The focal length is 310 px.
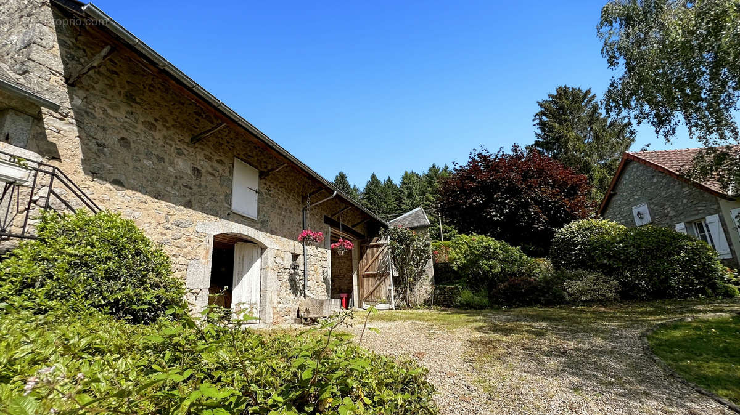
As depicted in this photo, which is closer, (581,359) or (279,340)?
(279,340)

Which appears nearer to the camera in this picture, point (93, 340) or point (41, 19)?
point (93, 340)

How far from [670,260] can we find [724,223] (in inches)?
145

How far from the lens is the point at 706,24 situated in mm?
6043

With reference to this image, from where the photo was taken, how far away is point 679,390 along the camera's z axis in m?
2.66

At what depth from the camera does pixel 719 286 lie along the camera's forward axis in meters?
7.31

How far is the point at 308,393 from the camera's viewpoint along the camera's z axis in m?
1.50

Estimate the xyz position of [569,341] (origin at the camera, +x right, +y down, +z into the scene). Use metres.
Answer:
(2.72, 1.83, 4.21)

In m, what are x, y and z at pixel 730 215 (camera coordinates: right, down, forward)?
(10.59, 0.23, 9.05)

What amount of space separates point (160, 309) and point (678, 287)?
415 inches

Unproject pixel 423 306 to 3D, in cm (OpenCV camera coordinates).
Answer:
(172, 318, 984)

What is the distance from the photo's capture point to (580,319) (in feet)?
18.5

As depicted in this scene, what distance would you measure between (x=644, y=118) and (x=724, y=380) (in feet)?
23.4

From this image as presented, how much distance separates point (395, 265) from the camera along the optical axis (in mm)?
10586

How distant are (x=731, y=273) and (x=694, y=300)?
7.02 feet

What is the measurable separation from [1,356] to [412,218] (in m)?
13.2

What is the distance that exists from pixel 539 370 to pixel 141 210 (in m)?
5.12

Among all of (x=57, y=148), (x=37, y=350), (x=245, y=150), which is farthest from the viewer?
(x=245, y=150)

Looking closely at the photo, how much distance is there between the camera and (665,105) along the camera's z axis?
23.4ft

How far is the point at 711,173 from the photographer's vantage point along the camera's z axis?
7180 mm

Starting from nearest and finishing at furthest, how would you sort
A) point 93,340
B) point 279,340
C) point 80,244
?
point 93,340
point 279,340
point 80,244

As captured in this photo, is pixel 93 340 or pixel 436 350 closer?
pixel 93 340

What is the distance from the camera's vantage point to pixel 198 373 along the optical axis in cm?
144
